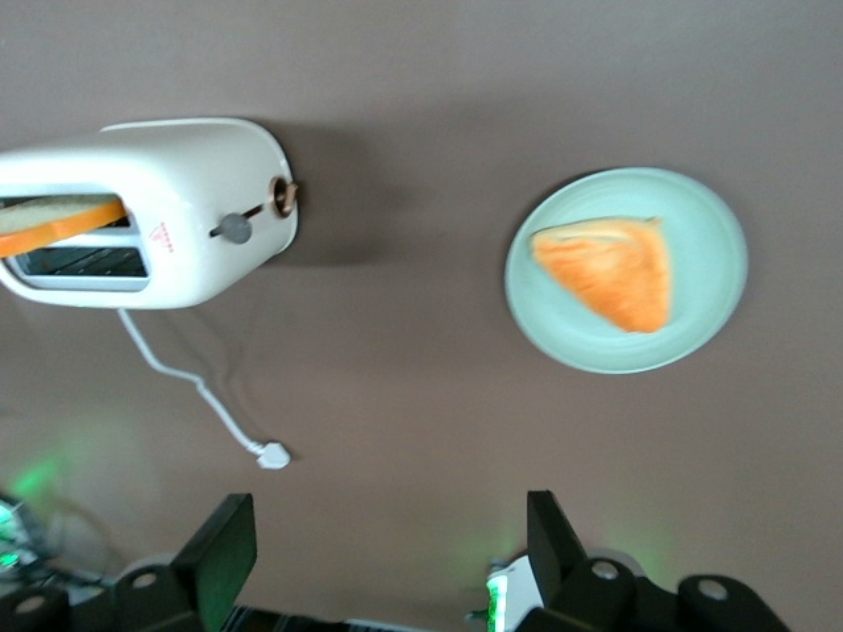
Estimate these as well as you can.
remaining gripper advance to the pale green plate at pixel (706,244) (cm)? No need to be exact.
29 cm ahead.
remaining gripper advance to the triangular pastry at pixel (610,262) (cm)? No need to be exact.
28 cm ahead.
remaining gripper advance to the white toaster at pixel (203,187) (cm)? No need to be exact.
24 cm ahead.
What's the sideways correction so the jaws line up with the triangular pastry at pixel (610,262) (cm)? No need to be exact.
From here, 16 cm to the right.
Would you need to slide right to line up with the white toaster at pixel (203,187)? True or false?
False.
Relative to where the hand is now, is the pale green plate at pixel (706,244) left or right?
Right.
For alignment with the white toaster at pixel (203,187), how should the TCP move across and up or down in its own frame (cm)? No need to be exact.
It's 16 cm to the left and 12 cm up.
